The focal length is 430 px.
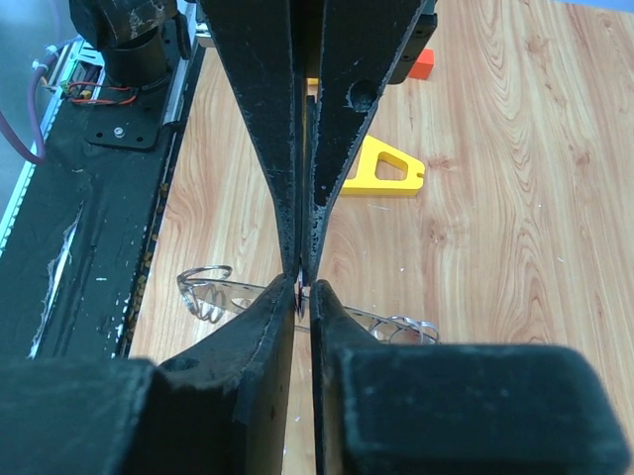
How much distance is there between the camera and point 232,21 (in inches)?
3.64

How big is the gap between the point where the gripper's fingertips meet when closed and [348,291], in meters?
0.26

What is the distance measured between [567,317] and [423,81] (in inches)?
12.41

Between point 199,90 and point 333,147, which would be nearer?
point 333,147

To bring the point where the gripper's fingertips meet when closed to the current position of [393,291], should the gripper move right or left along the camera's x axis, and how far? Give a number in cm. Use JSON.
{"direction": "right", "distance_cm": 7.9}

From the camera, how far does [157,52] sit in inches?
17.12

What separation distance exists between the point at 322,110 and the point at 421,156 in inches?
15.33

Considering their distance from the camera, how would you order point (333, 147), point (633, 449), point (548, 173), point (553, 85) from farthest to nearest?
point (553, 85)
point (548, 173)
point (633, 449)
point (333, 147)

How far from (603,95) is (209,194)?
524mm

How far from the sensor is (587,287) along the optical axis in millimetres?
434

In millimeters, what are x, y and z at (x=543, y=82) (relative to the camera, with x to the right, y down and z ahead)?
(297, -203, 550)

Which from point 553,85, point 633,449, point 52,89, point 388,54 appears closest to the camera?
point 388,54

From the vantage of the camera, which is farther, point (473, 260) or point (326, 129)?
point (473, 260)

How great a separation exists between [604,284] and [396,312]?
22.9 cm

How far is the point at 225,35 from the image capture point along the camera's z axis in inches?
3.76

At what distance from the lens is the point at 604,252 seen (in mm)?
454

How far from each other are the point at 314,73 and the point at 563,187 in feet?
1.55

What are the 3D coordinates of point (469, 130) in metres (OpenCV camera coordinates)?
(0.180, -0.128, 0.501)

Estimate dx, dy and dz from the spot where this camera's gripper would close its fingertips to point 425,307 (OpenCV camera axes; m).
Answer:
(0.109, 0.049, 0.255)

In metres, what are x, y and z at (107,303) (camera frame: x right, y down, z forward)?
(-0.184, 0.058, 0.372)

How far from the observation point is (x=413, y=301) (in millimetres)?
406

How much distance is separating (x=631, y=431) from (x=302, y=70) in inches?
17.80

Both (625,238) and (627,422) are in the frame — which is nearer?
(627,422)

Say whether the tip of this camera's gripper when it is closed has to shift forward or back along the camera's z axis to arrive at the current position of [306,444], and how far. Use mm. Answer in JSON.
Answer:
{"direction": "forward", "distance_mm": 195}

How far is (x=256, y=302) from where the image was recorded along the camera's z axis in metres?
0.12

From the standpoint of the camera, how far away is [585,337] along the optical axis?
1.348ft

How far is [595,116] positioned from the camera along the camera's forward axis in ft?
1.76
